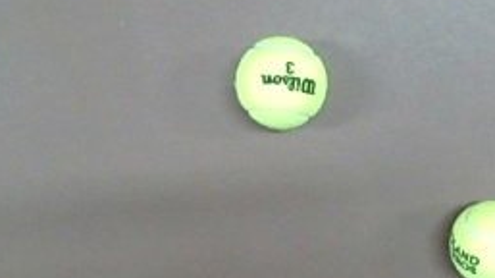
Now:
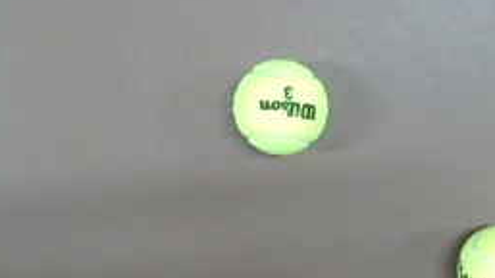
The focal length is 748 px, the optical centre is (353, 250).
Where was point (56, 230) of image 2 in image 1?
[60, 201]
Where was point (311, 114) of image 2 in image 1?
[311, 89]
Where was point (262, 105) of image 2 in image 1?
[264, 79]
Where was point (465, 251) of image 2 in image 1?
[457, 225]
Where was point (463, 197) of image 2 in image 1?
[455, 174]
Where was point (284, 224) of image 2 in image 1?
[282, 198]
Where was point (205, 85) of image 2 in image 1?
[207, 61]
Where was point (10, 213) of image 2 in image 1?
[14, 184]
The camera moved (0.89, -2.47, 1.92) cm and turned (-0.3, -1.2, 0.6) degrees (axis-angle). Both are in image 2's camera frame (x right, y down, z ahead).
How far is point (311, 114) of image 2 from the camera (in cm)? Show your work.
In image 1: (311, 89)
Lens distortion: small
Corrected for the turn = (311, 89) rotated by (0.3, 1.2, -0.6) degrees = (325, 85)
Parallax in y = 85 − 114 = -29 px
Pixels from centre = 85 − 250 = -165 px
Depth = (focal length × move down − pixels from centre × move ahead) / parallax = (748 × (-2.47) − (-165) × 1.92) / (-29) = (-1847.56 − (-316.8)) / (-29) = -1530.76 / (-29) = 52.8 cm
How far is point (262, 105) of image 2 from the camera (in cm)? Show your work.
In image 1: (264, 79)
Lens distortion: small
Corrected for the turn = (264, 79) rotated by (0.3, 1.2, -0.6) degrees = (278, 76)
Parallax in y = 76 − 105 = -29 px
Pixels from centre = 76 − 250 = -174 px
Depth = (focal length × move down − pixels from centre × move ahead) / parallax = (748 × (-2.47) − (-174) × 1.92) / (-29) = (-1847.56 − (-334.08)) / (-29) = -1513.48 / (-29) = 52.2 cm
